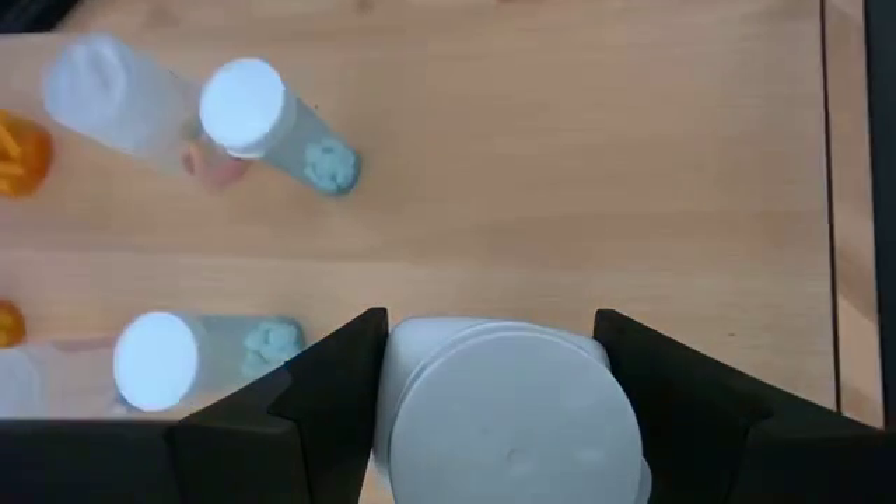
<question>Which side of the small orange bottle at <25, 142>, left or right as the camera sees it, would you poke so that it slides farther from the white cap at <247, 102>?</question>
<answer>Right.</answer>
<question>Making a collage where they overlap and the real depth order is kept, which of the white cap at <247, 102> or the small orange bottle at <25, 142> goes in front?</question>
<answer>The white cap.</answer>
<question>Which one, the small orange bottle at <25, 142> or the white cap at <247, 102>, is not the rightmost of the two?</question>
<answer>The small orange bottle.</answer>
